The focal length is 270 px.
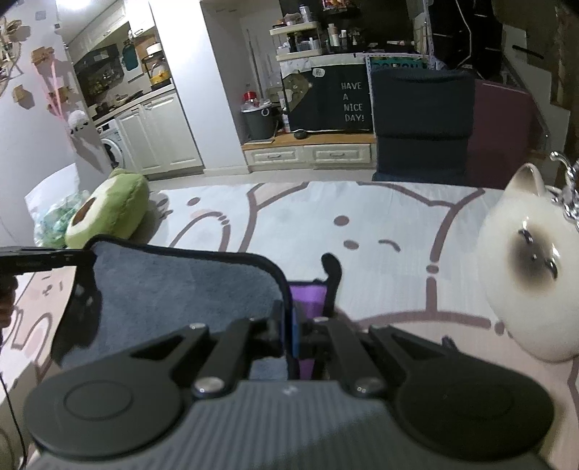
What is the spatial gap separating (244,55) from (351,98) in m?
1.002

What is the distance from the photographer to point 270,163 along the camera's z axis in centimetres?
205.2

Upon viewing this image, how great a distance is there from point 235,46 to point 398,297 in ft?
7.330

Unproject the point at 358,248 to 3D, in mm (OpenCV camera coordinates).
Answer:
(75, 3, 289)

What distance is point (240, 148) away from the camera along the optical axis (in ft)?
6.635

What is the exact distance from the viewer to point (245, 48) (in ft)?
5.868

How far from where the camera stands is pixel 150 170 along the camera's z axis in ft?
8.093

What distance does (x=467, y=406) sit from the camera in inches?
1.64

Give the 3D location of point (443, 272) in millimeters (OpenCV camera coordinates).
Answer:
(155, 27, 240)

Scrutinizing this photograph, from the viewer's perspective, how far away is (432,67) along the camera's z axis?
3.867 feet

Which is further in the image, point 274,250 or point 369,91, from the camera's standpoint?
point 369,91

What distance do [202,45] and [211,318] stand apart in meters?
2.019

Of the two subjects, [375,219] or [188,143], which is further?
[188,143]

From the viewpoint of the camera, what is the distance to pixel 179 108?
187.8cm

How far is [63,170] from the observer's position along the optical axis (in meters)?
0.434

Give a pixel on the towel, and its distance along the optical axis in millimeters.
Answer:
(174, 289), 191 millimeters

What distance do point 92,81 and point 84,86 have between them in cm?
20.0

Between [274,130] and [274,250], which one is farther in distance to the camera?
[274,130]
